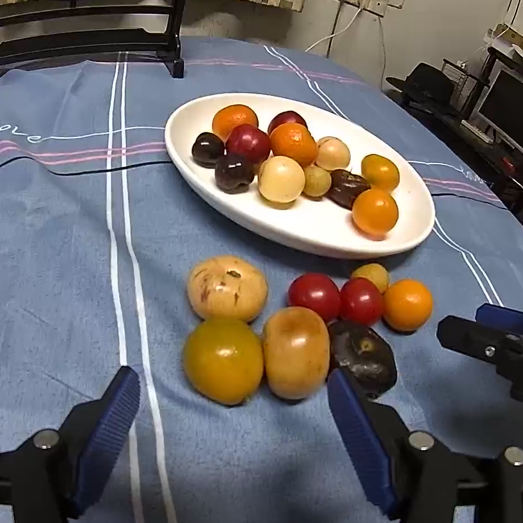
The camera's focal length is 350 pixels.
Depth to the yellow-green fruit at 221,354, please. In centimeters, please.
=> The depth is 15.1 centimeters.
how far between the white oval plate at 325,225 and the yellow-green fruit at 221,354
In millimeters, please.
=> About 160 millimeters.
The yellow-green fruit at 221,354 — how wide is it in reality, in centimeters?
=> Around 3.6 centimeters across.
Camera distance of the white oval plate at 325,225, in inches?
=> Depth: 10.5 inches.
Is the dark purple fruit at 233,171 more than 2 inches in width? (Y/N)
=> N.
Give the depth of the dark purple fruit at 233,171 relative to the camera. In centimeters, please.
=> The depth is 25.8 centimeters.
